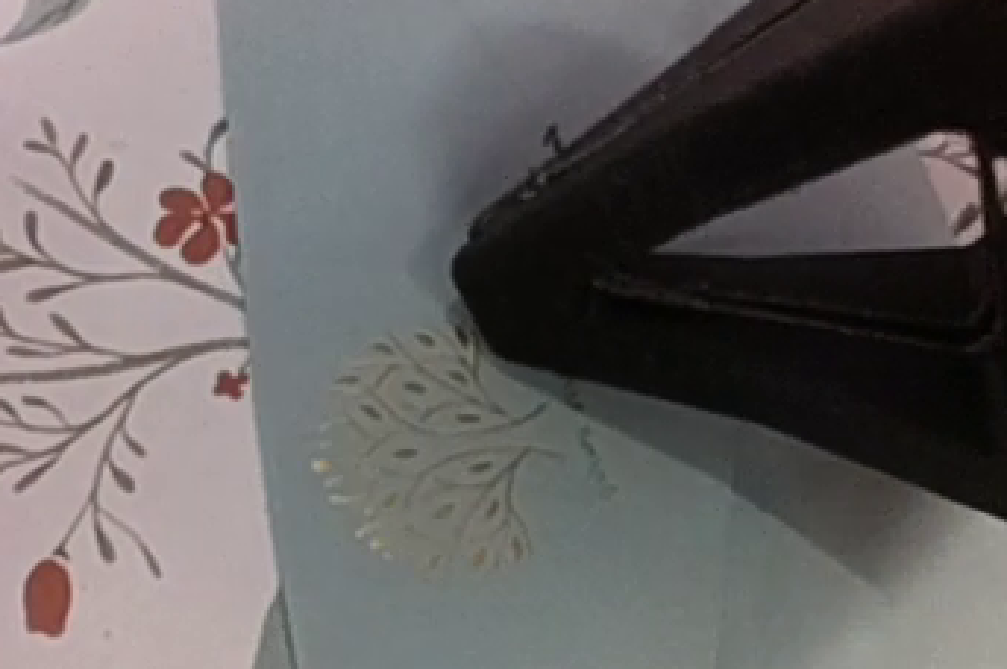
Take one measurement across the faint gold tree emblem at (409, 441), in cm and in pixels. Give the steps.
Actual span ≈ 2.3 cm
Endpoints: (330, 420), (517, 471)
Span in pixels = √((517 - 330)² + (471 - 420)²) = 194 px
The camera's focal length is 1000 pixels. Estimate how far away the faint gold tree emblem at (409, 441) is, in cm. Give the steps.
Depth = focal length × actual span / span in pixels = 1000 × 2.3 / 194 = 11.9 cm
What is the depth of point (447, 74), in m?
0.14
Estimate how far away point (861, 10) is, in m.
0.07
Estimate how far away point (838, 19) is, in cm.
7.7
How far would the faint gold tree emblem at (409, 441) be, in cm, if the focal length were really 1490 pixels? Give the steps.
Depth = focal length × actual span / span in pixels = 1490 × 2.3 / 194 = 17.7 cm
